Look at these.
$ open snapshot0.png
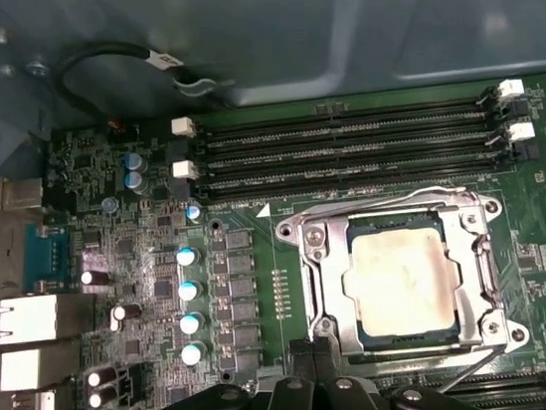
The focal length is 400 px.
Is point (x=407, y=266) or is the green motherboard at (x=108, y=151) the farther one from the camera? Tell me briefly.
That would be the green motherboard at (x=108, y=151).
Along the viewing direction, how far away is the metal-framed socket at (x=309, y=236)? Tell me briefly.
The camera is 6.8 in from the metal-framed socket at (x=309, y=236).
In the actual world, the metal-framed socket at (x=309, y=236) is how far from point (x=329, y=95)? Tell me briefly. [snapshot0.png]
Roughly 2.8 in in a straight line.
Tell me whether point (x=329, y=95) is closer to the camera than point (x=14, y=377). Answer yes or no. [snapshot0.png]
no
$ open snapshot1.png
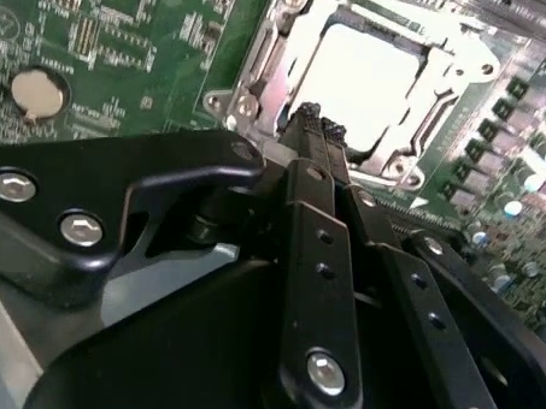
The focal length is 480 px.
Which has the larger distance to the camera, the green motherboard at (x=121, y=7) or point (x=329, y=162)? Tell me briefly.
The more distant is the green motherboard at (x=121, y=7).
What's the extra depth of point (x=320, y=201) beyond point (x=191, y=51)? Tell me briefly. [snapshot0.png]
1.1 in.
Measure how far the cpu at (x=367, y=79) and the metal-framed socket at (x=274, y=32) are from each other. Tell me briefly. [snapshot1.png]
That's roughly 1.5 in.
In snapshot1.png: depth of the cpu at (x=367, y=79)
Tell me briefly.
Somewhere near 7.1 in.
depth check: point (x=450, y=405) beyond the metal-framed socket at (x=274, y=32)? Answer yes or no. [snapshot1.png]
no
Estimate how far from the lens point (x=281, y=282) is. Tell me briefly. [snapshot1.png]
I'd estimate 3.1 in.
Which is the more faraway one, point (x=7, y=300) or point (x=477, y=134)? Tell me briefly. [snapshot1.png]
Point (x=477, y=134) is more distant.
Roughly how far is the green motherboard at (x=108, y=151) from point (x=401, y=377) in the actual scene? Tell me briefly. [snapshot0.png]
About 6.7 in.
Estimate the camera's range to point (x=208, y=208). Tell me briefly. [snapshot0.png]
I'd say 7.3 in.
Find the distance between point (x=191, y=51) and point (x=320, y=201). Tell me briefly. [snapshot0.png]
Somewhere around 3.3 in.
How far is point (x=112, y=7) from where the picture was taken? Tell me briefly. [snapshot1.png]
The camera is 6.8 in from point (x=112, y=7).
